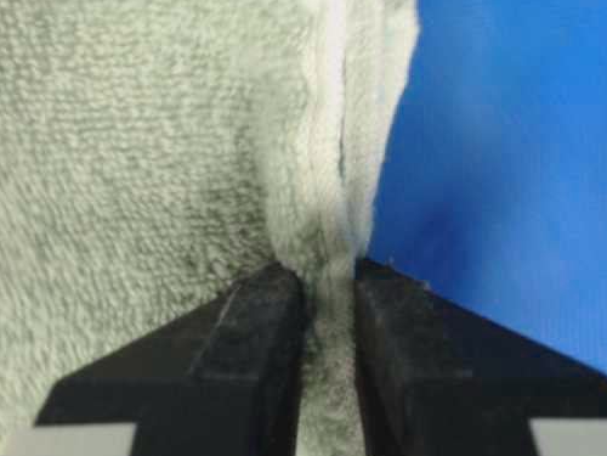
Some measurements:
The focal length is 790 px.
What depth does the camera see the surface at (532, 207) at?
0.159 m
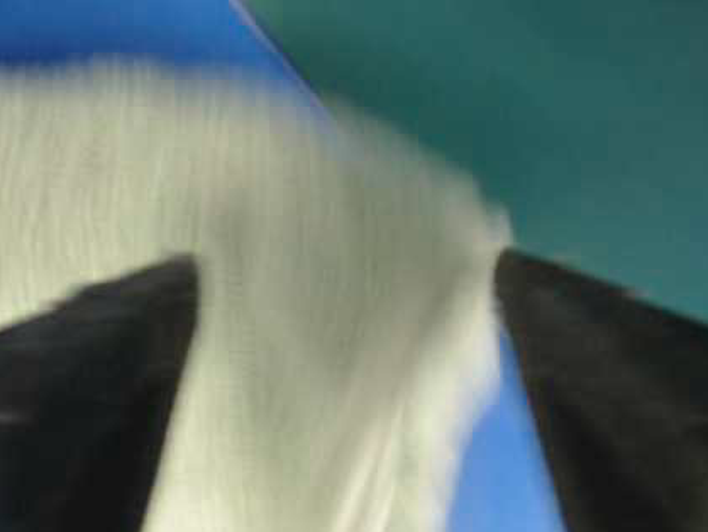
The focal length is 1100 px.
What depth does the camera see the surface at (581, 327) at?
0.116 m
